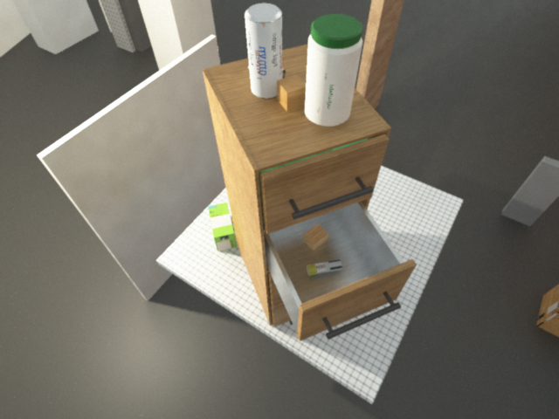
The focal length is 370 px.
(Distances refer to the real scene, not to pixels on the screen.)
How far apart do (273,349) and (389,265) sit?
1.145m

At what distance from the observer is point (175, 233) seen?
1773 mm

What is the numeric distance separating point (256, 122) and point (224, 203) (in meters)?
0.626

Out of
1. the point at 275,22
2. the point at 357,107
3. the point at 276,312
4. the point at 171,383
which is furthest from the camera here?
the point at 171,383

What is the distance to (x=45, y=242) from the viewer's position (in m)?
2.036

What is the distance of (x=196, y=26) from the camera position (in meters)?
2.298

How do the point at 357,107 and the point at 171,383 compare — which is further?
the point at 171,383

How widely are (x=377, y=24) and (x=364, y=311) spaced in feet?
5.774

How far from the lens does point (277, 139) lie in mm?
561

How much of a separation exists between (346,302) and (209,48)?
3.844 feet

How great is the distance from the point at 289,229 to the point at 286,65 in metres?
0.344

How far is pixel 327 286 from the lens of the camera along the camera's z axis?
2.446 feet

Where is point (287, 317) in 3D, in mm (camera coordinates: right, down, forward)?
(22, 291, 994)

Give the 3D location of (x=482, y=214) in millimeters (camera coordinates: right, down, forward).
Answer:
(1161, 27, 2108)

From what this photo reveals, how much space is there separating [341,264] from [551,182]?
1.623m

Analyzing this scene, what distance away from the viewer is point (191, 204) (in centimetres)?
178.0

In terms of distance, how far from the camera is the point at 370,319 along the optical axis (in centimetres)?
62.7

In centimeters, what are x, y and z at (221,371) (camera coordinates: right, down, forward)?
(-25.5, 71.1, 161.8)

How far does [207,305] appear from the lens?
5.908 feet

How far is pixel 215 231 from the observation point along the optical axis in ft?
3.669

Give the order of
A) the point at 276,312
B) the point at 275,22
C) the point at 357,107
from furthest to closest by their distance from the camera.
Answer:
the point at 276,312 → the point at 357,107 → the point at 275,22

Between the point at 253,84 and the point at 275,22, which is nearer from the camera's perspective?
the point at 275,22
